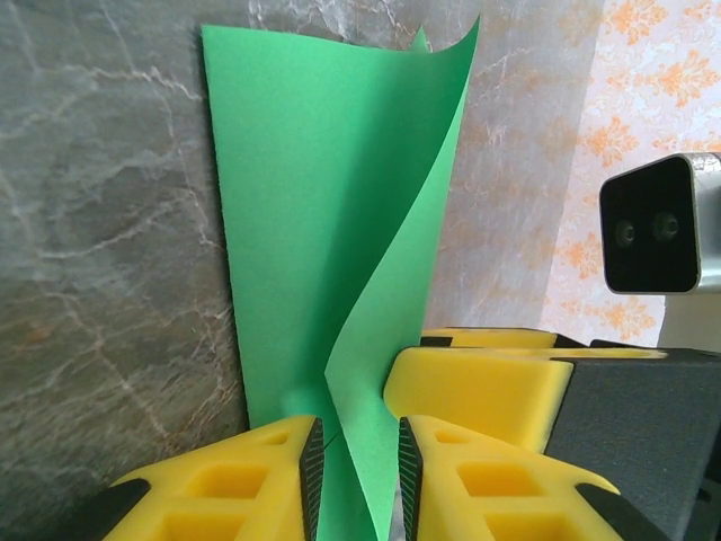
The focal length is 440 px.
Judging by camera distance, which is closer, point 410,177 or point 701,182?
point 410,177

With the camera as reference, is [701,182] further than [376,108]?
Yes

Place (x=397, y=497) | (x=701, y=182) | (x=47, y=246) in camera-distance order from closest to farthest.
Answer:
(x=47, y=246)
(x=701, y=182)
(x=397, y=497)

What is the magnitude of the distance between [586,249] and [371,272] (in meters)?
0.552

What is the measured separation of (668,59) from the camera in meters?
0.503

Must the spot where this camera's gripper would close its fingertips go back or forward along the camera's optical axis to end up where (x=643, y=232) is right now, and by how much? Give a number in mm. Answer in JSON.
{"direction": "forward", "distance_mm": 51}

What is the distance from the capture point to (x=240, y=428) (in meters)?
0.089

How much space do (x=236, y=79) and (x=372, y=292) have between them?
5.1 cm

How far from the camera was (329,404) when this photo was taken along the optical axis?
0.106 m

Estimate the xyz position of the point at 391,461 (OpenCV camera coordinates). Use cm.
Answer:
(0.9, 4.8, 11.2)

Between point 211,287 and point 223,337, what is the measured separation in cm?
1.0

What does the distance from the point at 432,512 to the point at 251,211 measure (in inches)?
2.19

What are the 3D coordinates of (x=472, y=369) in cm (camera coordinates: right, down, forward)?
(2.5, 2.1, 9.5)

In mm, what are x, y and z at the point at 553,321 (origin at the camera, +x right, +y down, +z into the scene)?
(271, 68, 602)

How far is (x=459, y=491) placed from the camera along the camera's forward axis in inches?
2.40

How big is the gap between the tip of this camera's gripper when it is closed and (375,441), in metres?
0.015

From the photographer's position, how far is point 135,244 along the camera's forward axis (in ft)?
0.200

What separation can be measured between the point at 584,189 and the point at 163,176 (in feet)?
1.972

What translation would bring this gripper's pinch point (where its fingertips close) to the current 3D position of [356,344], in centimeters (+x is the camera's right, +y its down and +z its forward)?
(-0.1, -1.8, 0.5)

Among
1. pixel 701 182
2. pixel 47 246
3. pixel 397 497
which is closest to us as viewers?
pixel 47 246

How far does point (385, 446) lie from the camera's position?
0.362ft

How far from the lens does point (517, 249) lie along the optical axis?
0.311m

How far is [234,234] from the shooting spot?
2.96 inches

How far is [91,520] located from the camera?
54mm

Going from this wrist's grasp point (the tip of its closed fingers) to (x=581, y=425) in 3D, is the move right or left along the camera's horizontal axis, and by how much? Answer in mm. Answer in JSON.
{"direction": "right", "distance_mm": 43}

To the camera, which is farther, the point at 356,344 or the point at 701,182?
the point at 701,182

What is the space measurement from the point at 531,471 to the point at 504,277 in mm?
237
